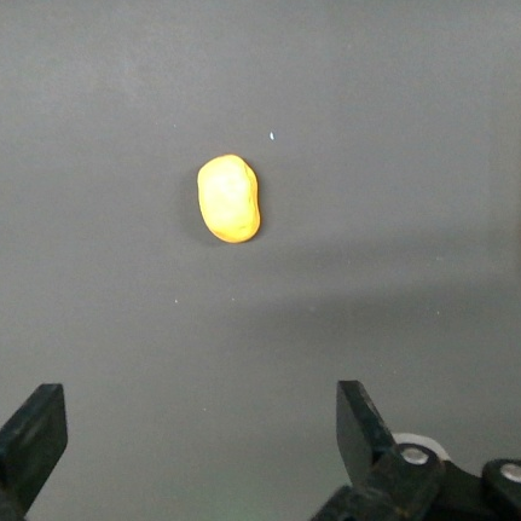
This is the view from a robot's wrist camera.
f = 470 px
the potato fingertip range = 328 mm
